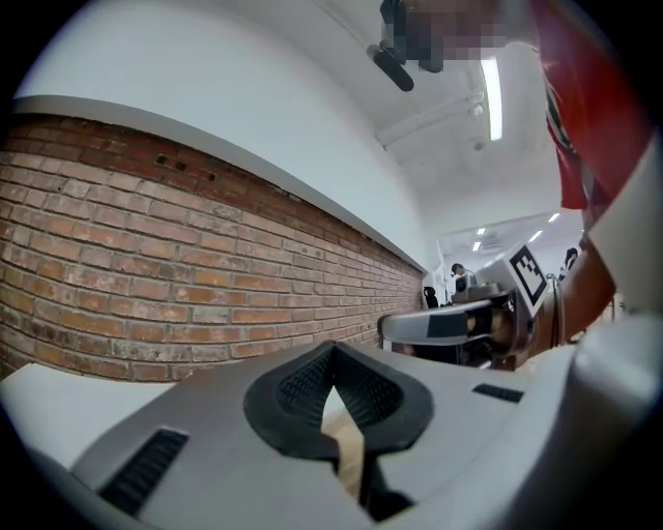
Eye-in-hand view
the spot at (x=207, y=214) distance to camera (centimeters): 43.8
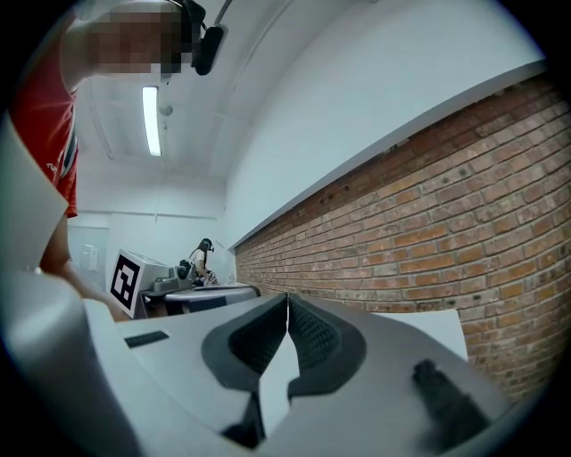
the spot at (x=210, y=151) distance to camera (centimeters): 228.7
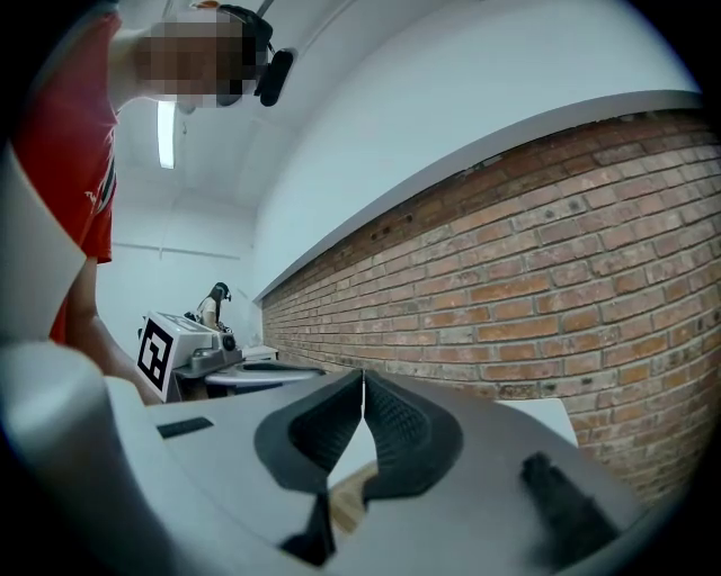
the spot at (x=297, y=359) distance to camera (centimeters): 134.6
